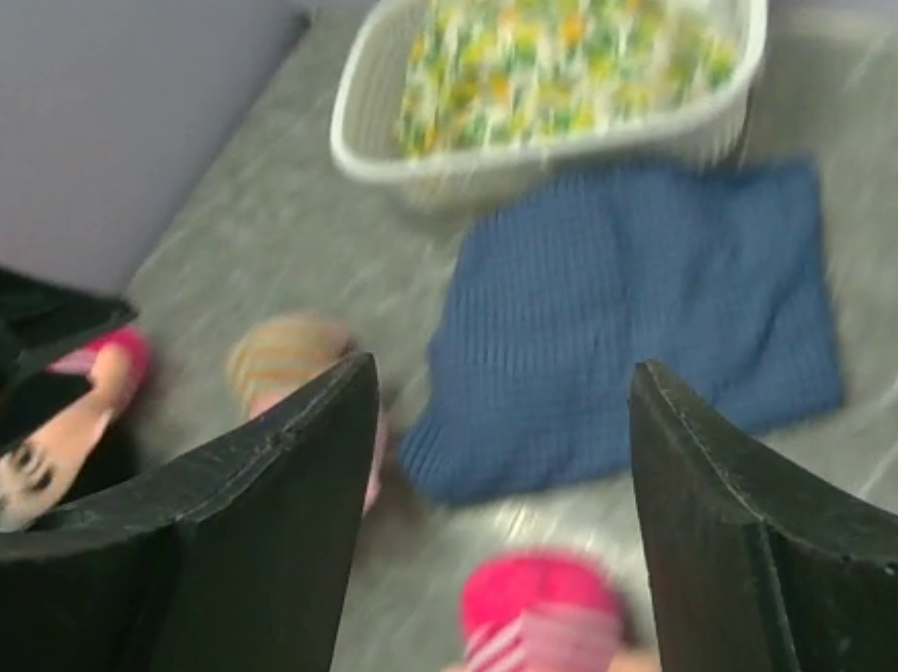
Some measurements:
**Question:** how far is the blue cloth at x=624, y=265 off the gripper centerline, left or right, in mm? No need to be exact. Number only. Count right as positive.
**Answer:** 68

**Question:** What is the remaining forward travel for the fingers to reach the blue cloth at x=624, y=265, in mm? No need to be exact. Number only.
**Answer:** 276

